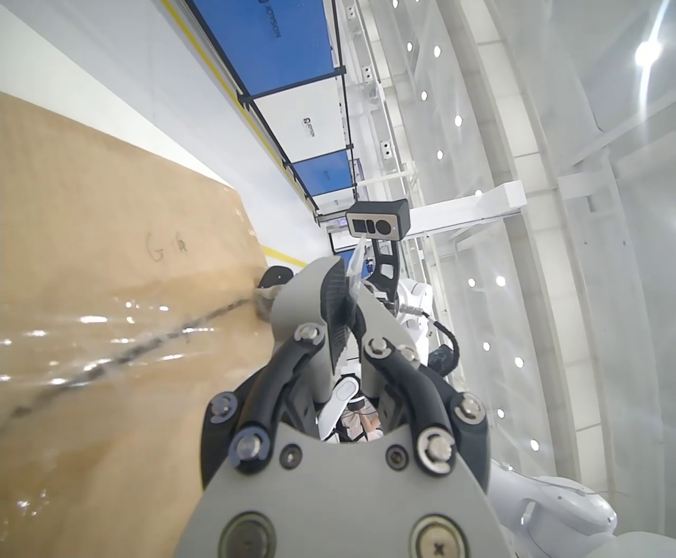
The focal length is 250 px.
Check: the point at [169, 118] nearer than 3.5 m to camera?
Yes
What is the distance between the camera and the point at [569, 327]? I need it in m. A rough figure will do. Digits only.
4.1
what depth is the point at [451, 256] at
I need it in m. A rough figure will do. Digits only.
6.6
